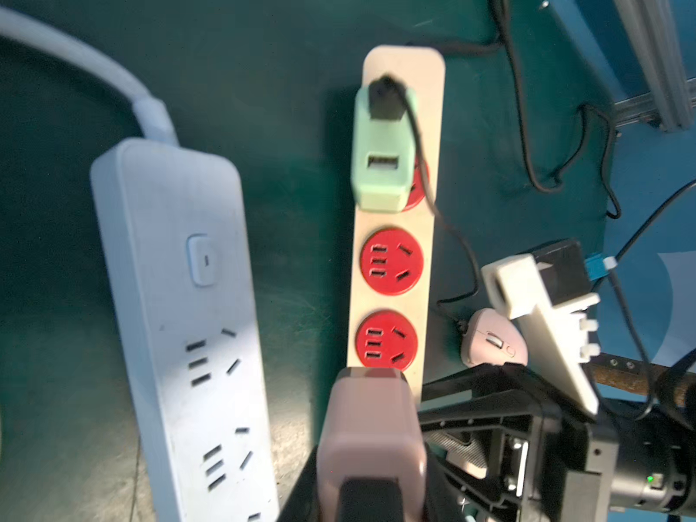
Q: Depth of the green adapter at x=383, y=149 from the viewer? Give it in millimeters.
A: 137 millimeters.
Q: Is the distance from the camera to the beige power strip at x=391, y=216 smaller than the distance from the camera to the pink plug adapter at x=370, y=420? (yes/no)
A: No.
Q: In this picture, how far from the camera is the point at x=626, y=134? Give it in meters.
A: 0.54 meters.
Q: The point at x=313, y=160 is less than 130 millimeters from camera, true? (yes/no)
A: No.
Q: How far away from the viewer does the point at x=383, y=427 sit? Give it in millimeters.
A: 70 millimeters.
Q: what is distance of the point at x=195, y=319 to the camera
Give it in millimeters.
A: 115 millimeters.
